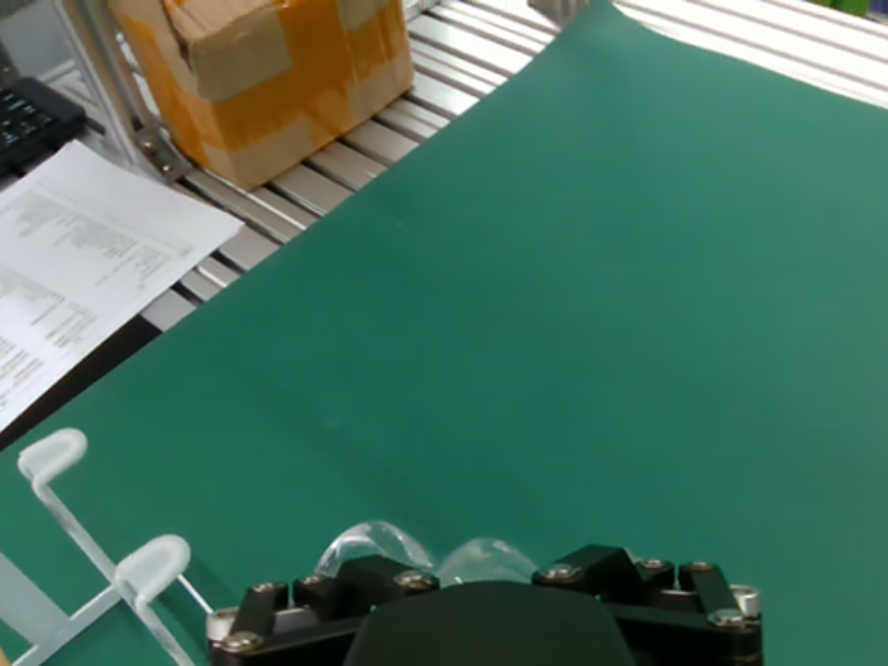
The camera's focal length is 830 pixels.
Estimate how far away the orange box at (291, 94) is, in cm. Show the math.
Actual size ≈ 20.8 cm
Edge pixels: (154, 94), (400, 94)
Size in the image = 400 - 154 = 246 px
Distance from the camera = focal length * actual size / size in the image = 830 * 20.8 / 246 = 70.2 cm
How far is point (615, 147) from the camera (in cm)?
69.6
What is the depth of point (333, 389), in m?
0.558
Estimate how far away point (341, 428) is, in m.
0.537
